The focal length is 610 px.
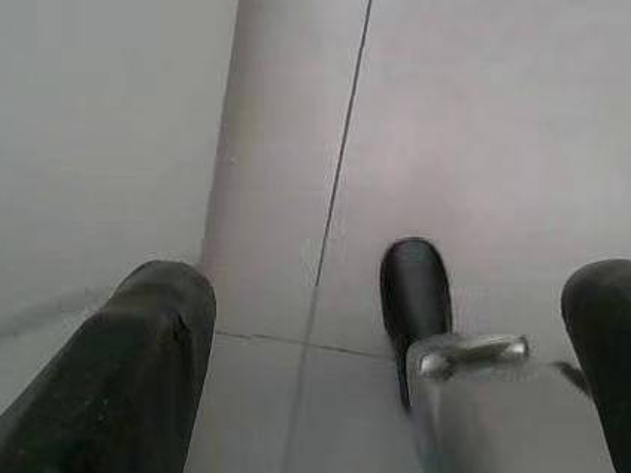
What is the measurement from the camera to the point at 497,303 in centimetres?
63.4

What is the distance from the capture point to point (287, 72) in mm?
627

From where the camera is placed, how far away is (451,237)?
633 mm

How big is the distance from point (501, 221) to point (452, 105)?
13.1 cm

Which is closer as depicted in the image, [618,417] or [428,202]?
[618,417]

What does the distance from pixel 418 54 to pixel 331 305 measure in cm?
27.3

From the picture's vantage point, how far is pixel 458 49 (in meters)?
0.62

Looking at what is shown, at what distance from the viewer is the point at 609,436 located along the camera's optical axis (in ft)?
0.30

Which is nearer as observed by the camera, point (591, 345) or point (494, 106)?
point (591, 345)

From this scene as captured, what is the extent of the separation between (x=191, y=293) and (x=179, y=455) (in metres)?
0.03

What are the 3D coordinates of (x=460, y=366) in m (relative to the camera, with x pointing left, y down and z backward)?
(-0.077, 0.069, -0.317)

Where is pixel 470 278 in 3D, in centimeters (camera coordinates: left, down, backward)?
(-16.4, 4.4, -63.5)

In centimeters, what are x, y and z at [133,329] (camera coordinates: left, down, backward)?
(2.3, 1.2, -7.8)

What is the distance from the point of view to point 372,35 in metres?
0.62

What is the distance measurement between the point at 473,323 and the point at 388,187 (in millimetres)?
171

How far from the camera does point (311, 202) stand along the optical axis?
63.7cm

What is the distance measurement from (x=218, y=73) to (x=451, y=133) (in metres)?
0.24

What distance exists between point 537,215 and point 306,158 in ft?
0.81

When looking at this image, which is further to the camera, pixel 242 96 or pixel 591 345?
pixel 242 96

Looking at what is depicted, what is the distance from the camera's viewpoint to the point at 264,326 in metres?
0.65

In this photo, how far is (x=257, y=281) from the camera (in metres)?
0.65
